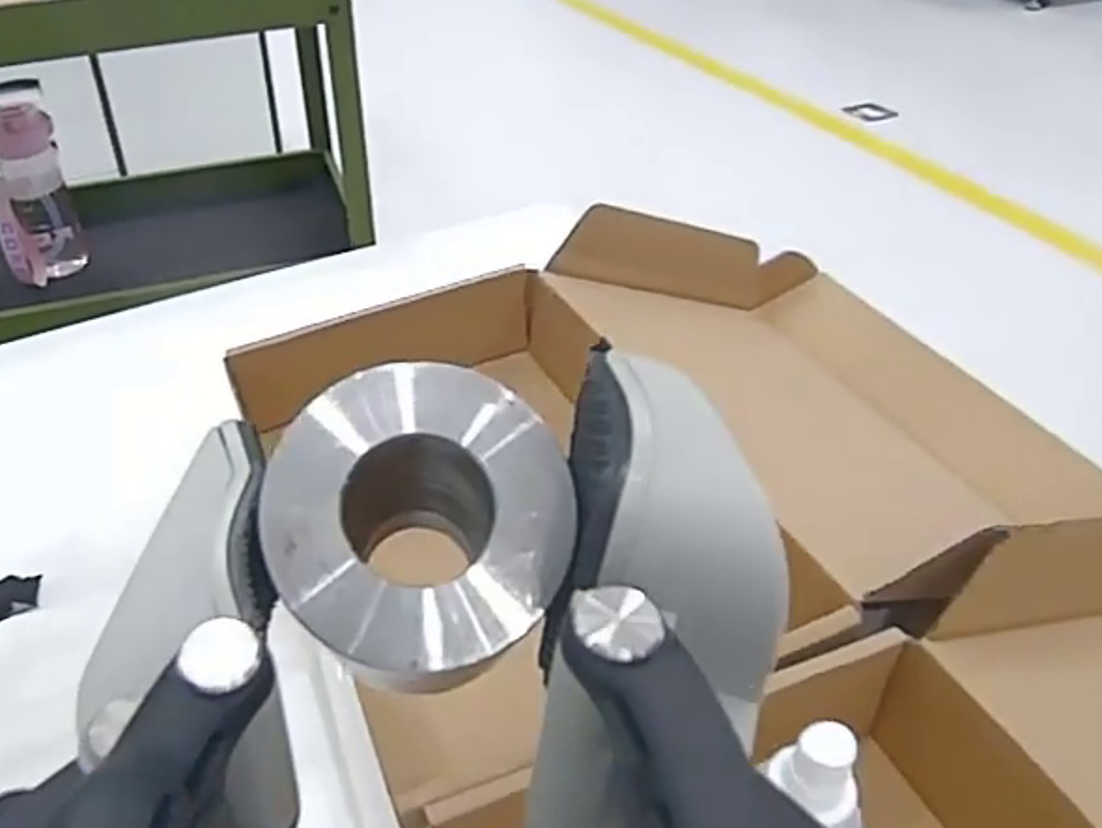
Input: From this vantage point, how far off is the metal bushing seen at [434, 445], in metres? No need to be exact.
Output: 0.12 metres.
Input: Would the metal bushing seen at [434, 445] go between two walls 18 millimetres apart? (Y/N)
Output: N.
